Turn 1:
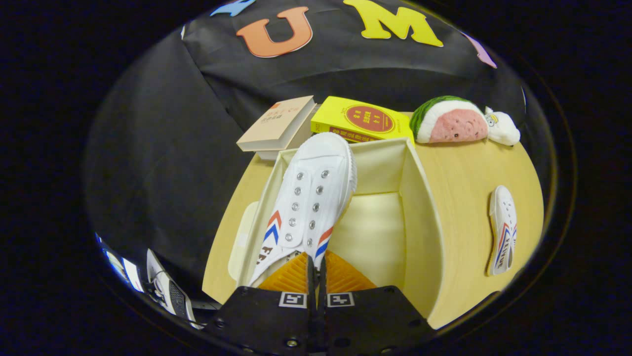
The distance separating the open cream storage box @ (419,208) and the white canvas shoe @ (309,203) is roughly 5.2 inches.
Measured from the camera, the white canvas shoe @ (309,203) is 5.4 inches away.
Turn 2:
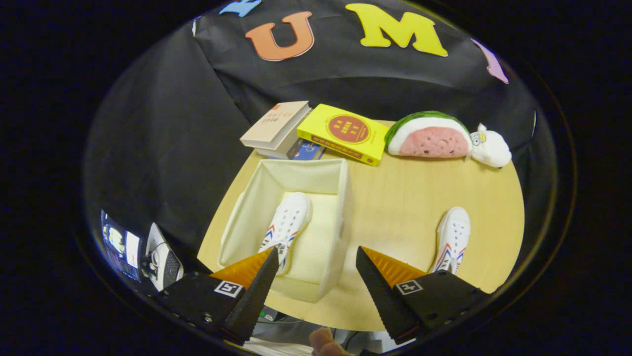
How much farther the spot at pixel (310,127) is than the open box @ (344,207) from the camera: 8.4 inches.
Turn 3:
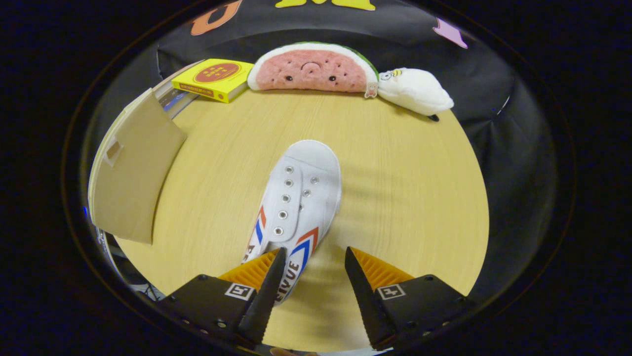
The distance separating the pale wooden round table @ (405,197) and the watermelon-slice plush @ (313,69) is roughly 12.5 inches.
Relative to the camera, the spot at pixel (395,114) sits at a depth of 11.9 inches.
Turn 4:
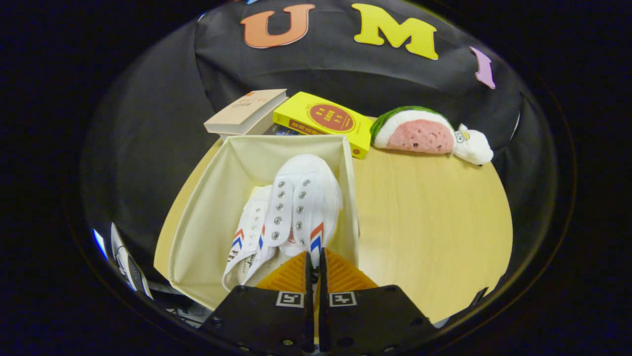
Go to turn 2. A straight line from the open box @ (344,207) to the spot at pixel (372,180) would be 8.3 inches long.
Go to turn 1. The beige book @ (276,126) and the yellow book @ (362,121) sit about 8.6 inches from each other.
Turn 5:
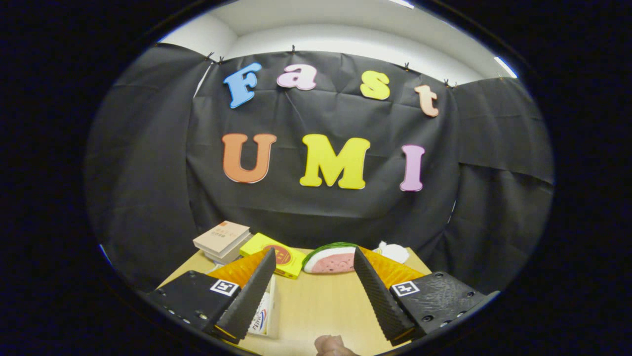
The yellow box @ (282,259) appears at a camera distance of 22.4 inches.
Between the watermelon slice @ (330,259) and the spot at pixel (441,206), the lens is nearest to the watermelon slice @ (330,259).
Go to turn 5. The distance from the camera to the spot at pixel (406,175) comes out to 30.8 inches.
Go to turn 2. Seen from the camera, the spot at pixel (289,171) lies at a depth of 13.5 inches.
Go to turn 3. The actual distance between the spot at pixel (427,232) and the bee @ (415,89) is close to 12.3 inches.
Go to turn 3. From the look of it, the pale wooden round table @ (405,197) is 8.5 inches from the camera.
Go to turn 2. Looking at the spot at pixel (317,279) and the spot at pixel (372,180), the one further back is the spot at pixel (372,180).
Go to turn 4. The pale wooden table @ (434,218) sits 11.3 inches from the camera.
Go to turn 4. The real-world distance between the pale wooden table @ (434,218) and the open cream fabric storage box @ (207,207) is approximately 17.3 inches.
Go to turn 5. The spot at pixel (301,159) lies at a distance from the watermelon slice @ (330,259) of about 21.7 inches.
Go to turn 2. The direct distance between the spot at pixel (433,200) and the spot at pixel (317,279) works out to 14.2 inches.
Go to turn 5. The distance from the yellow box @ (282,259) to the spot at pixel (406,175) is 30.5 inches.
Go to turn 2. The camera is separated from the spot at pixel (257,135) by 18.6 inches.
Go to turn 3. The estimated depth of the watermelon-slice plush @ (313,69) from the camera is 9.4 inches.
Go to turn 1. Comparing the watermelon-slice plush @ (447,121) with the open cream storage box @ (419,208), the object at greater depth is the watermelon-slice plush.
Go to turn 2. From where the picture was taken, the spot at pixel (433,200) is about 13.4 inches away.
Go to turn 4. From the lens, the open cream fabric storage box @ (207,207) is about 7.2 inches away.
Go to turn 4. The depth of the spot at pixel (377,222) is 11.3 inches.
